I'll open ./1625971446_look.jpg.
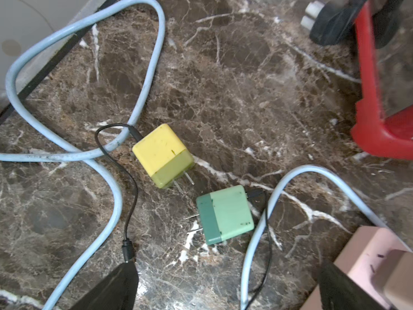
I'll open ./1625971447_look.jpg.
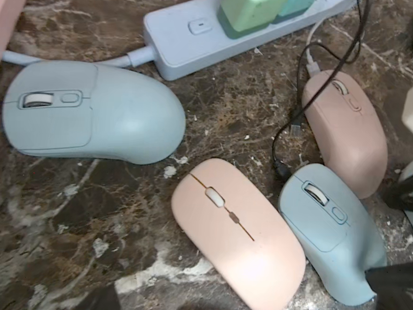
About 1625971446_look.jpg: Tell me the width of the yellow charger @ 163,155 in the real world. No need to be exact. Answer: 41 millimeters
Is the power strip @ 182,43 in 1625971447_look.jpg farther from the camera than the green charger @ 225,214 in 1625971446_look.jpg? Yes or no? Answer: Yes
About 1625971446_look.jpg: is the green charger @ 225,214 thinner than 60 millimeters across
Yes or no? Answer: Yes
